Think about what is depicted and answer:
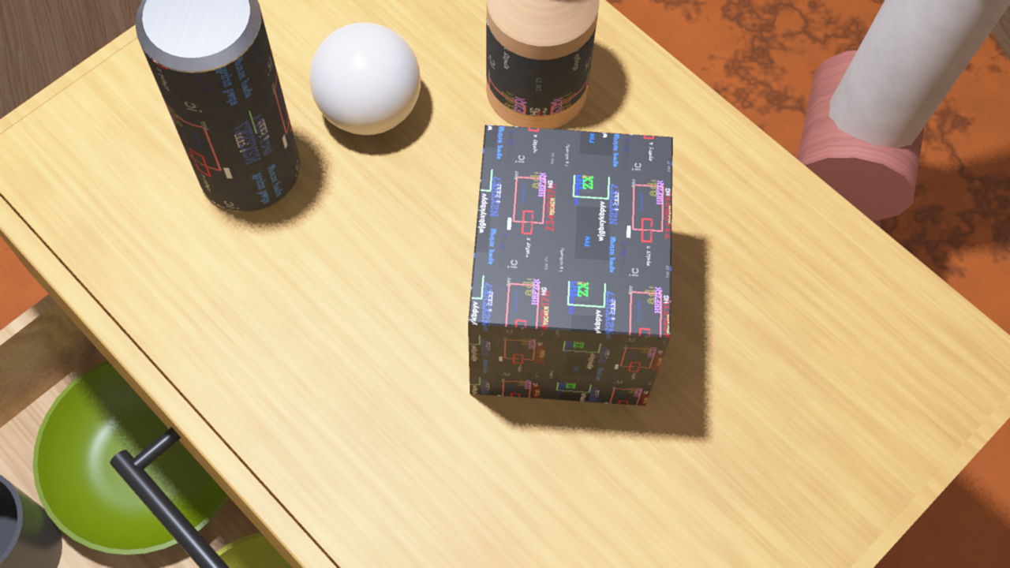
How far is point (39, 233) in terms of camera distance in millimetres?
631

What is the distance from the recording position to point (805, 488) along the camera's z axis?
1.914 ft

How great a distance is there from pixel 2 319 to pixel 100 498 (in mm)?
267

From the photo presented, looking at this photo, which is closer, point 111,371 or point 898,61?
point 898,61

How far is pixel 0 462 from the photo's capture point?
825mm

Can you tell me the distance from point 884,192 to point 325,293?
43.5 centimetres

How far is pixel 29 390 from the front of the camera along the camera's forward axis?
0.828 m

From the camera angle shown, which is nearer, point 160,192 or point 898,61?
point 160,192

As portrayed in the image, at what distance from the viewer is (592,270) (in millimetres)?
529

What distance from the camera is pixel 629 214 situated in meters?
0.541

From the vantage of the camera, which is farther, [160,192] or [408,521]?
[160,192]

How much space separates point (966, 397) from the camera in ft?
1.980

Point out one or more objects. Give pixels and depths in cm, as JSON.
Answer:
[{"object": "can", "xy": [222, 97], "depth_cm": 54.0}, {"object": "box", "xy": [571, 265], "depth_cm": 53.0}]

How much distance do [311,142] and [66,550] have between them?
1.108ft

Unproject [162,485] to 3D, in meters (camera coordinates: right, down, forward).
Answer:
(-0.224, 0.132, 0.816)

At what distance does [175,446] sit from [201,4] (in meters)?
0.386

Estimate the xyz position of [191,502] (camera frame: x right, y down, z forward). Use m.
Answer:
(-0.204, 0.142, 0.809)

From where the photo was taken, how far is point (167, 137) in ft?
2.151
